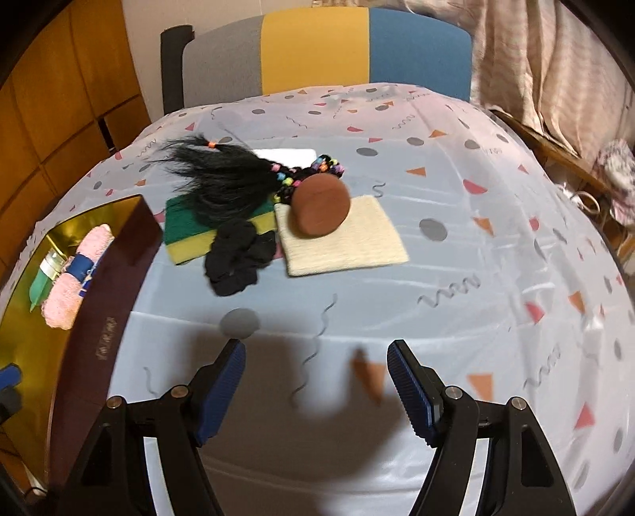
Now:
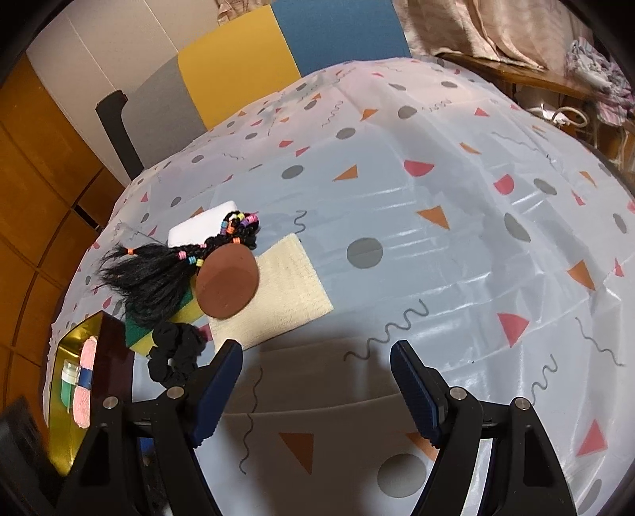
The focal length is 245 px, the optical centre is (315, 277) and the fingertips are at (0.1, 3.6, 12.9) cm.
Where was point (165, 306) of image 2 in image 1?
[239, 207]
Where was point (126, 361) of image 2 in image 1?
[137, 266]
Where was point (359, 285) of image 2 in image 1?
[429, 250]
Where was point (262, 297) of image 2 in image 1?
[345, 232]
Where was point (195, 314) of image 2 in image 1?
[263, 228]
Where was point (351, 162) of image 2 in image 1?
[420, 164]
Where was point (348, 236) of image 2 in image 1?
[419, 214]
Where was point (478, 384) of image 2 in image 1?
[512, 346]
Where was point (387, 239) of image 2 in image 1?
[450, 227]
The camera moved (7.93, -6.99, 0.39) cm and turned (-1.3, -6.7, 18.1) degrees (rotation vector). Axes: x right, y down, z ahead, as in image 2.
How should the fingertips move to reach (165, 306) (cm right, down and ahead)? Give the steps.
Match in image 1: (239, 207)
Lens distortion: too large to triangulate
Depth by eye ≈ 18.9 cm
Right of the camera ≈ -13.5 cm
Down from the camera ≈ 2.6 cm
From the fingertips = (right, down, depth) − fingertips = (-13.5, 2.6, 18.9) − (0.1, 3.6, 12.9) = (-13.6, -1.0, 6.0) cm
Between the fingers? no
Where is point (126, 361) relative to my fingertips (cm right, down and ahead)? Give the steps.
Match in image 1: (137, 266)
Lens distortion: too large to triangulate
Depth by eye ≈ 20.6 cm
Right of the camera ≈ -21.8 cm
Down from the camera ≈ 9.7 cm
From the fingertips = (right, down, depth) − fingertips = (-21.8, 9.7, 20.6) − (0.1, 3.6, 12.9) = (-21.9, 6.1, 7.7) cm
Between the fingers? no
